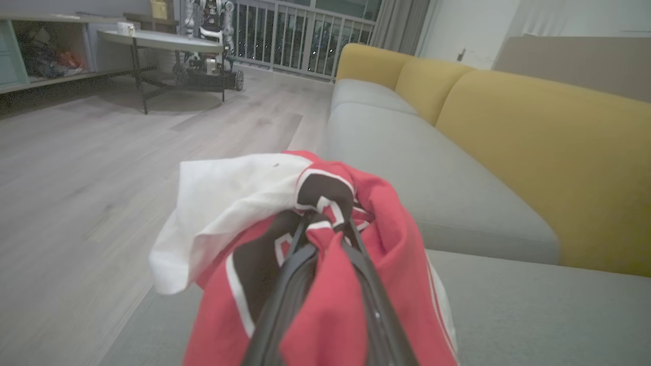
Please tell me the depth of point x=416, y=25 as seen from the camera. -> 297.3 cm
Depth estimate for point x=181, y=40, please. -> 164.8 cm
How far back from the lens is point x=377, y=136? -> 88.9 cm
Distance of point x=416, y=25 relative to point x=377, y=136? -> 283.3 cm
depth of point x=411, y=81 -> 201.4 cm
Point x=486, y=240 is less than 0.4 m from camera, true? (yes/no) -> no
